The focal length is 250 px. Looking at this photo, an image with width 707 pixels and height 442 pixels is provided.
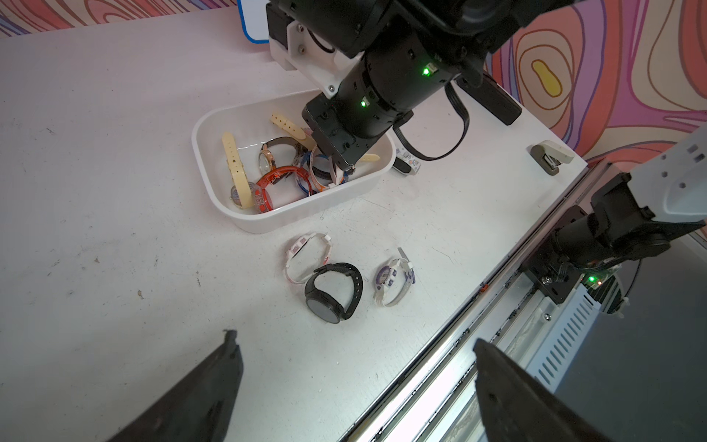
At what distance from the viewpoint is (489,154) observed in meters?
0.480

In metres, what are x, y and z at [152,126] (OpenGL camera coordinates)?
(-0.293, 0.123, -0.358)

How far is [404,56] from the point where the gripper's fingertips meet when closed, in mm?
166

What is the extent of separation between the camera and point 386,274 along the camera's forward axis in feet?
1.023

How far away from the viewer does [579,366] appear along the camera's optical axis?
12.79 inches

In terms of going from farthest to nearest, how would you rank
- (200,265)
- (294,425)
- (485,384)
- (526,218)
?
1. (526,218)
2. (200,265)
3. (294,425)
4. (485,384)

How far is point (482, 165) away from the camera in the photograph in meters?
0.462

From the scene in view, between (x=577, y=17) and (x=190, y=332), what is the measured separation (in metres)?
0.817

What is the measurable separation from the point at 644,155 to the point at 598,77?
6.91 inches

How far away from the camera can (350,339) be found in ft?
0.949

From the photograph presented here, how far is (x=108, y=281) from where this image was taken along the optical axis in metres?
0.265

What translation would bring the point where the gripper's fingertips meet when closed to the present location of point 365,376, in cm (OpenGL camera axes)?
(1.3, -11.6, -18.1)

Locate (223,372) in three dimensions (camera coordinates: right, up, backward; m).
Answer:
(-0.045, -0.050, -0.085)

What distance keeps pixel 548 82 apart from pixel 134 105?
0.818 meters

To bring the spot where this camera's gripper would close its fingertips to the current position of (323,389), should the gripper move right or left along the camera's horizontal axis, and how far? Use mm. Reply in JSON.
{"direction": "left", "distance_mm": 33}

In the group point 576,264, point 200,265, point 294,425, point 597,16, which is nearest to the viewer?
point 294,425

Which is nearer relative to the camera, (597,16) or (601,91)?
(597,16)

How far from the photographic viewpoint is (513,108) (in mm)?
511

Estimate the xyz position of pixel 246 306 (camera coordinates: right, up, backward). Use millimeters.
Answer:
(-123, -95, -281)

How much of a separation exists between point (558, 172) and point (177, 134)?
68.3cm

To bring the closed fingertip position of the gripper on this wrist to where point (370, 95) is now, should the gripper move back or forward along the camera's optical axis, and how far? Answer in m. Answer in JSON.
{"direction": "forward", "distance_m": 0.101}

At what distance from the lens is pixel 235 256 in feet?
0.992

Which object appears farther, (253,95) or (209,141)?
(253,95)

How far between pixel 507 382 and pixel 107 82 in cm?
57.5

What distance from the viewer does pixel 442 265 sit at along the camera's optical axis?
0.354 m

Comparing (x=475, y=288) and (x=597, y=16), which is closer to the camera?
(x=475, y=288)

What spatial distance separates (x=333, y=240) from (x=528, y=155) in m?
0.441
